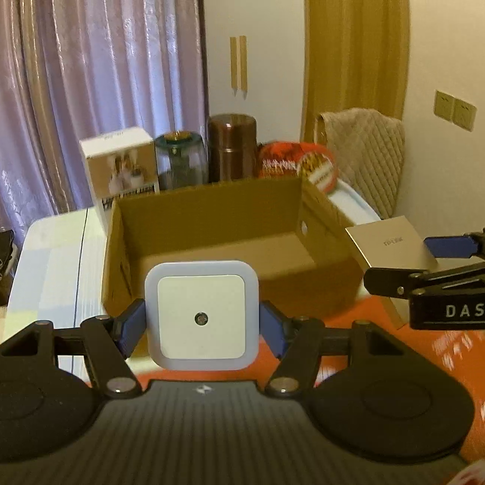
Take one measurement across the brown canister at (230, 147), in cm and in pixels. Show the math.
True span ≈ 10.5 cm
Edges: (208, 148), (256, 147)
Apparent span = √((256 - 208)² + (148 - 147)²) = 48 px
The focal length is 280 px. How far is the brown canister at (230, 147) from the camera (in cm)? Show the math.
Distance from the camera = focal length × true span / apparent span = 280 × 10.5 / 48 = 61.2 cm
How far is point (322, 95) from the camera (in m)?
0.64
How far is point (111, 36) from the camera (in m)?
0.99
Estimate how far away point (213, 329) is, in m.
0.13
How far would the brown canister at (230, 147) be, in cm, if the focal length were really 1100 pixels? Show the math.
Distance from the camera = focal length × true span / apparent span = 1100 × 10.5 / 48 = 240.6 cm
